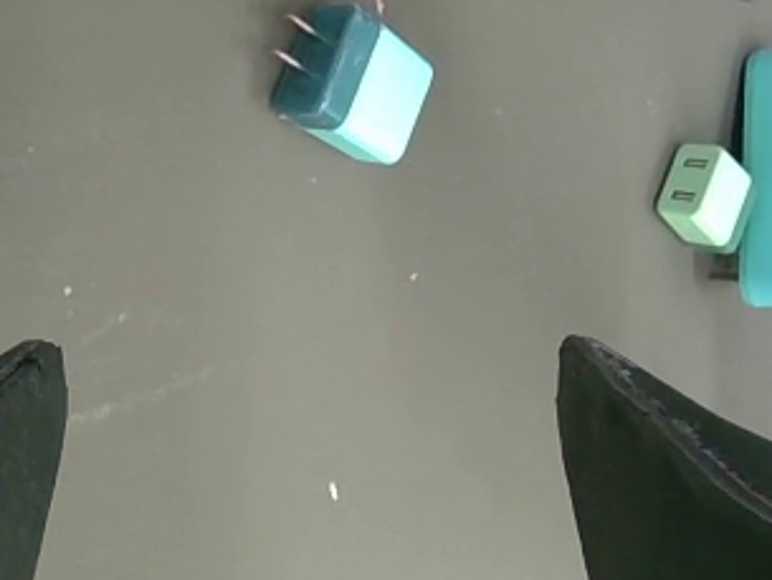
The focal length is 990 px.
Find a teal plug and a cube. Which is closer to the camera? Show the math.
Teal plug: at (353, 84), depth ≈ 33.0 cm
Cube: at (702, 203), depth ≈ 47.5 cm
Comparison: 33.0 < 47.5
Closer: teal plug
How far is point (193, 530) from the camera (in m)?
0.348
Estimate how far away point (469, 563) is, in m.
0.445
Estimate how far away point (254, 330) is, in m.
0.352
